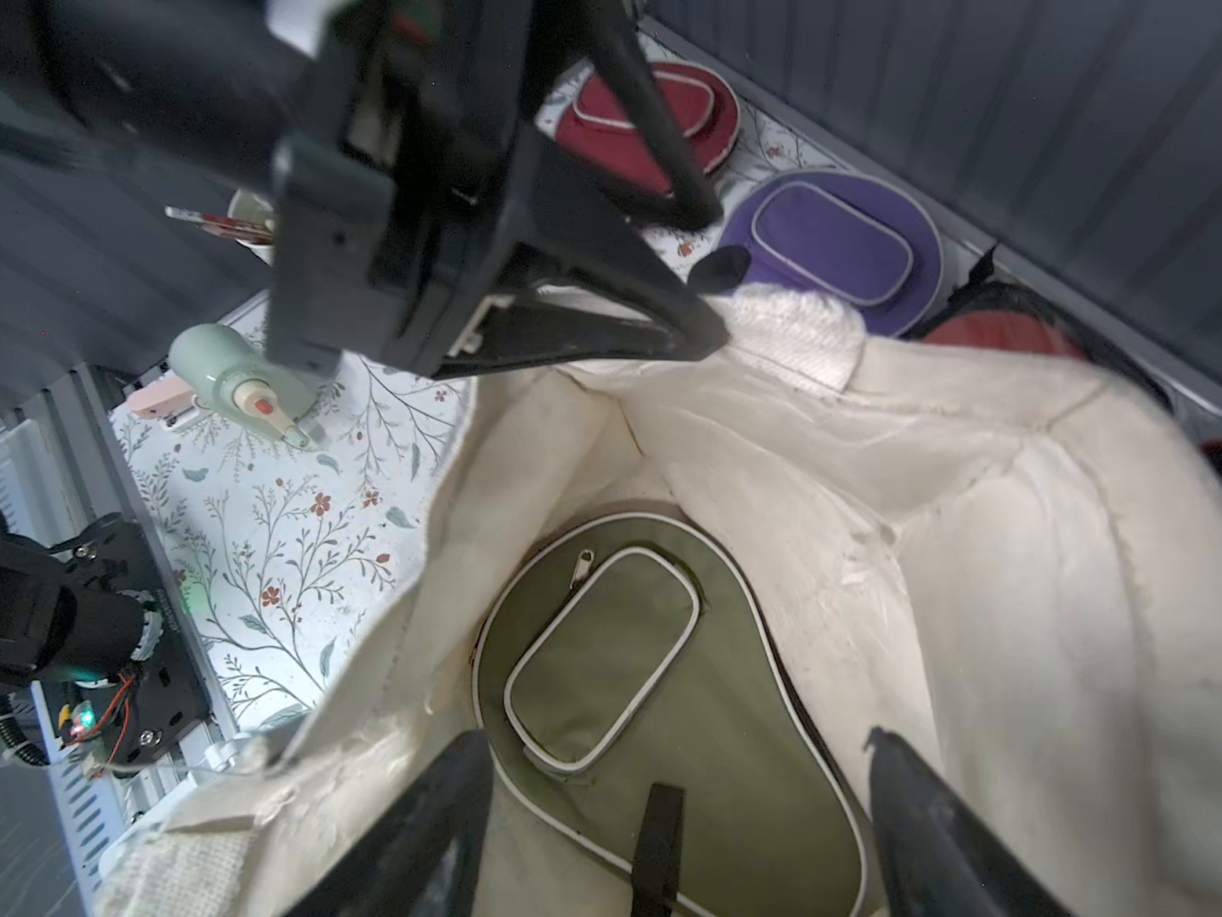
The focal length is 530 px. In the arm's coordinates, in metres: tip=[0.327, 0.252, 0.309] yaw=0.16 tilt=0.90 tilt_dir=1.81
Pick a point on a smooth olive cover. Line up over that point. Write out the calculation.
Smooth olive cover: at (603, 654)
Where the gripper would land: (723, 737)
Gap right in the image ≈ -0.078 m
Gap up in the image ≈ 0.045 m
Image right, in the arm's axes = (cos(yaw), sin(yaw)) = (cos(0.16), sin(0.16)) = (0.987, 0.159)
Image up, in the arm's axes = (-sin(yaw), cos(yaw)) = (-0.159, 0.987)
Move = gap right × image right + gap up × image up = -0.078 × (0.987, 0.159) + 0.045 × (-0.159, 0.987) = (-0.084, 0.032) m
Goal = tip + move = (0.327, 0.252) + (-0.084, 0.032) = (0.243, 0.284) m
Distance to move = √((-0.084)² + 0.032²) = 0.090 m
Lined up to begin with (within 0.02 m)? 0.090 ≥ 0.02, so no
